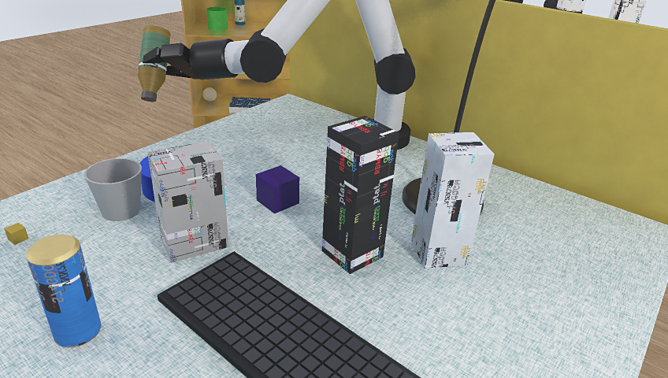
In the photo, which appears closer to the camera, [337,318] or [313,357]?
[313,357]

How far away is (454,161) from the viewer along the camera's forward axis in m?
0.669

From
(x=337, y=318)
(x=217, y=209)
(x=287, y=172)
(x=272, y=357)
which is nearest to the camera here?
(x=272, y=357)

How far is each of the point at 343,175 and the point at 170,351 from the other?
0.308 m

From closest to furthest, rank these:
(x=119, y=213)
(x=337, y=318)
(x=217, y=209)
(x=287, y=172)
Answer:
(x=337, y=318) < (x=217, y=209) < (x=119, y=213) < (x=287, y=172)

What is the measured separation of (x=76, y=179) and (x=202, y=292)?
42.6cm

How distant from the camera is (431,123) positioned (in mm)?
1138

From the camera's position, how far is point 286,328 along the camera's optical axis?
0.623 m

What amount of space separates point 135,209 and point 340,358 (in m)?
0.444

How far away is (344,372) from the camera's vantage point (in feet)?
1.873

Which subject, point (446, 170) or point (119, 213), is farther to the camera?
point (119, 213)

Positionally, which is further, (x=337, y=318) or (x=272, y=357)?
(x=337, y=318)

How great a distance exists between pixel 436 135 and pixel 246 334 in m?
0.368

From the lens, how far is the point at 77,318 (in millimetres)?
581

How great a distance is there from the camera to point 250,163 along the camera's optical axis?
1014mm

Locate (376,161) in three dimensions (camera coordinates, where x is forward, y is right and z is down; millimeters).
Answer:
(665, 55, -36)

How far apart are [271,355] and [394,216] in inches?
14.53

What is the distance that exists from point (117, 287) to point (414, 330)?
0.406m

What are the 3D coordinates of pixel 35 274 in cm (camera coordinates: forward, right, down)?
(54.3, -32.1, 9.2)

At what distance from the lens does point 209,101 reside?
99.54 inches

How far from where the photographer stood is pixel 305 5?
92.3 centimetres

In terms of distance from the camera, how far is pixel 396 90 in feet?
3.381

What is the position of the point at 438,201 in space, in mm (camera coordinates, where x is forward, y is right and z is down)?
(698, 144, 17)
